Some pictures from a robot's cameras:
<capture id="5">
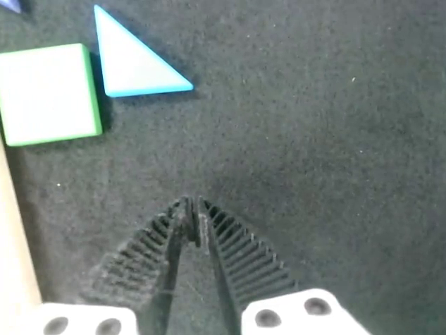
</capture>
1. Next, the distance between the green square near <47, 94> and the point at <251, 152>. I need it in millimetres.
~86 mm.
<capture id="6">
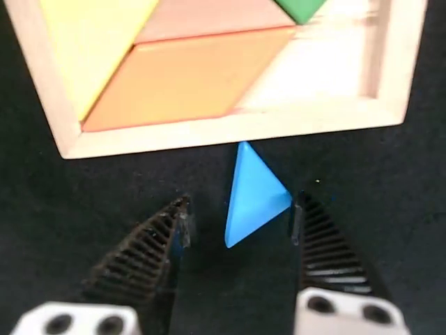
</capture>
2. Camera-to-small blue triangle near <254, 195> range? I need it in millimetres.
~129 mm.
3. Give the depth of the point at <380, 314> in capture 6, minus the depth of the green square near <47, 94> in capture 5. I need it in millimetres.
-51 mm.
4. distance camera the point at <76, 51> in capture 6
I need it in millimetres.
~98 mm.
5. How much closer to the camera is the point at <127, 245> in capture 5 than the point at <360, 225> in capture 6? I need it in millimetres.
51 mm.
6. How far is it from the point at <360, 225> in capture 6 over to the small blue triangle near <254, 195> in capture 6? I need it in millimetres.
~57 mm.
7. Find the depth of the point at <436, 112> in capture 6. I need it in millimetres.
~124 mm.
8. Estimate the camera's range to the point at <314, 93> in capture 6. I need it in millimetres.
~114 mm.
